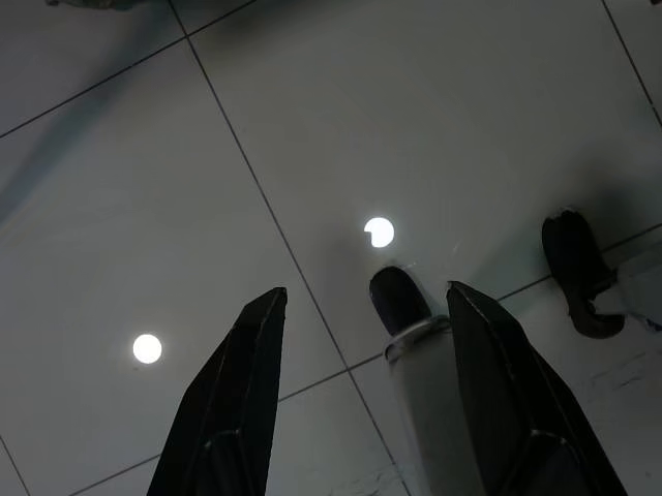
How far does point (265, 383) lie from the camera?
8.3cm

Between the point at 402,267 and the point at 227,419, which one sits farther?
the point at 402,267

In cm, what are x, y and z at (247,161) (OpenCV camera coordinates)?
(-12.6, -12.6, 63.5)

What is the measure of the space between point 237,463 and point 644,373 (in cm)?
69.8

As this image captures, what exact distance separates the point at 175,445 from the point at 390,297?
0.515m

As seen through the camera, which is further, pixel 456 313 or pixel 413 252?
pixel 413 252

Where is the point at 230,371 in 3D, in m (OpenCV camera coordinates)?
(-0.019, 0.023, 0.077)

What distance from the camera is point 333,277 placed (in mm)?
619

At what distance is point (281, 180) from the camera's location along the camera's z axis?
62.6 cm

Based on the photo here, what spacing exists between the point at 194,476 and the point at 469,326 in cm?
6.4

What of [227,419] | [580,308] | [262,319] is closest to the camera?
[227,419]

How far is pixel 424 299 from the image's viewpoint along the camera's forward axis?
593mm

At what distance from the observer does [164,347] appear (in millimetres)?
649

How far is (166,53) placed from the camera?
661 millimetres

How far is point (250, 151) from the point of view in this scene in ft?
2.079

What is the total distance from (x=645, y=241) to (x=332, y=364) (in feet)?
1.553

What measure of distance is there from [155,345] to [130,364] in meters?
0.057

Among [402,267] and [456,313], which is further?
[402,267]

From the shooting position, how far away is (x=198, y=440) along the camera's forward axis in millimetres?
66

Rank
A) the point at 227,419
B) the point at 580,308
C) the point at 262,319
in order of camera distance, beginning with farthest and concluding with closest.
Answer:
the point at 580,308 → the point at 262,319 → the point at 227,419

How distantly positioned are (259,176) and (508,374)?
0.587 m

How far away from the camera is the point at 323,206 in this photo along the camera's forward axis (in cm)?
62.0

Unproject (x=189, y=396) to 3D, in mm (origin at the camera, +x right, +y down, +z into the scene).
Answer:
(-25, 27, 75)
